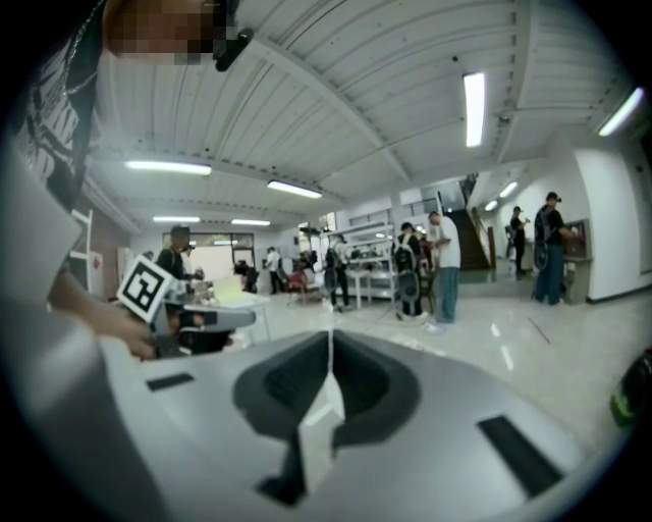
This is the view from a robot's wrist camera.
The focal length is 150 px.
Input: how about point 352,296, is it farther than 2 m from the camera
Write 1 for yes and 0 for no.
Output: 1
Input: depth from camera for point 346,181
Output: ~3.45 m
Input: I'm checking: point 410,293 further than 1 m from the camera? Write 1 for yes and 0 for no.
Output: 1
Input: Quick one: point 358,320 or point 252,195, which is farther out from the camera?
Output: point 252,195
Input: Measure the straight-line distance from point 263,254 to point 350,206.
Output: ~3.39 m
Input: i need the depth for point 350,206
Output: ~4.48 m
